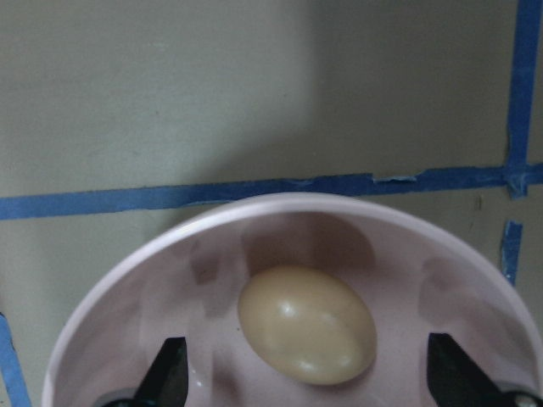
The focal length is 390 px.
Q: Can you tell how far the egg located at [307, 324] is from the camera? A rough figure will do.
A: I'd say 146 millimeters.
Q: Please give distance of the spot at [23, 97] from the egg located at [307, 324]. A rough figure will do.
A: Approximately 142 millimeters.
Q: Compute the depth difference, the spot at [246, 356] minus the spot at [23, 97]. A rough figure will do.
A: The gap is 26 millimeters.
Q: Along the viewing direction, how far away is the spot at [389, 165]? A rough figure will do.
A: I'd estimate 168 millimeters.
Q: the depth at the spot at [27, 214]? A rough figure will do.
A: 169 millimeters, roughly.
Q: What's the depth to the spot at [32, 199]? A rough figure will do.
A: Approximately 167 millimeters.
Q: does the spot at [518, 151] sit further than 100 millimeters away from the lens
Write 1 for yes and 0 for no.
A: 1
